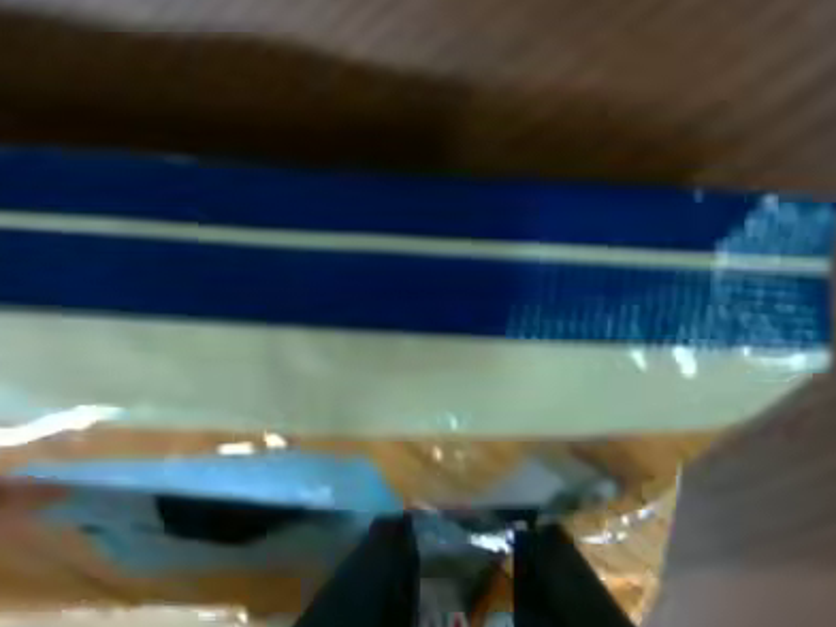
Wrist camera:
**For alignment with the packet seen at (350, 346), what lateral step should the arm take, in centimetres? Reply in plain English.**
The off-center distance of the packet seen at (350, 346) from the gripper centerline is 1.1 centimeters left.

**Compute the depth of the packet seen at (350, 346) in camera coordinates. (Unit: centimetres) Reply in plain English.**
The camera is separated from the packet seen at (350, 346) by 6.9 centimeters.

